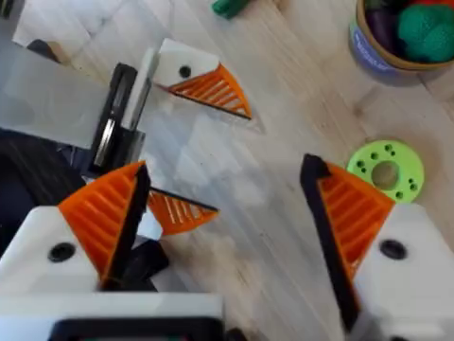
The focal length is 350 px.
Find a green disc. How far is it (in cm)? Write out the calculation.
Location: (385, 152)
Edge pixels: (361, 148), (422, 186)
Apparent size = sqrt((422 - 361)^2 + (186 - 148)^2) = 72 px
True size: about 8.7 cm
Distance = focal length * true size / apparent size = 350 * 8.7 / 72 = 42.3 cm
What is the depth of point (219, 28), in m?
0.49
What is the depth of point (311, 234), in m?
0.47
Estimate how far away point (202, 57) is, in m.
0.31
